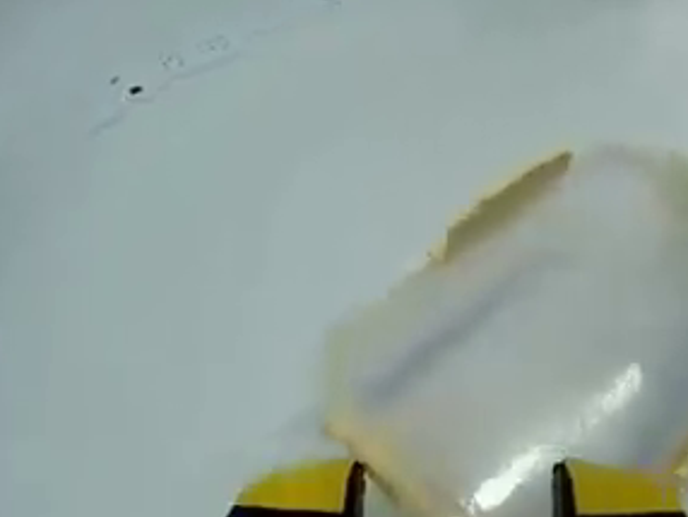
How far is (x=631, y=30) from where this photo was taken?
0.391m

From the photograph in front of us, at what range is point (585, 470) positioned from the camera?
0.097 meters

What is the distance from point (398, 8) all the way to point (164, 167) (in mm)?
257

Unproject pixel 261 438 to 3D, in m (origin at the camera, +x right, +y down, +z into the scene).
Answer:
(-0.039, 0.078, 0.213)

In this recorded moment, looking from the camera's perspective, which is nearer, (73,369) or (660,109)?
(73,369)

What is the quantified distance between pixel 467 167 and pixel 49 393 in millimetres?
274

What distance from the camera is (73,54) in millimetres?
452

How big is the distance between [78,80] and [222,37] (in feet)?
0.484

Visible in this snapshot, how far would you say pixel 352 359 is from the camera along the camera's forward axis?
22.4 centimetres

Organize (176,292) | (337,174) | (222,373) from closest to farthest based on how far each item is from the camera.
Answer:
(222,373)
(176,292)
(337,174)

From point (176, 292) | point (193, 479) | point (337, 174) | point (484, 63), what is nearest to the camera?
point (193, 479)

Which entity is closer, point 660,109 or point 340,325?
point 340,325

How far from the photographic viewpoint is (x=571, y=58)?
36.0 centimetres

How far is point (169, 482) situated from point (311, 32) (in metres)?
0.357

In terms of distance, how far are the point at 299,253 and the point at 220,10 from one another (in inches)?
12.64

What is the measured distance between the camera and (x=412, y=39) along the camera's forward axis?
388 millimetres

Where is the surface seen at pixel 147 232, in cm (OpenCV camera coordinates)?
(-11.9, -1.4, 29.1)

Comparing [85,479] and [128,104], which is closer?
[85,479]

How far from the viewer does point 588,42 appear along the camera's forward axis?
37.7cm

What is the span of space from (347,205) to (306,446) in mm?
135

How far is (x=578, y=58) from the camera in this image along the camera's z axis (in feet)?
1.181

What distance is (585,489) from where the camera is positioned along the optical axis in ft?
0.290

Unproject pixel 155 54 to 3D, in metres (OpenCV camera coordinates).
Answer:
(-0.182, -0.178, 0.419)
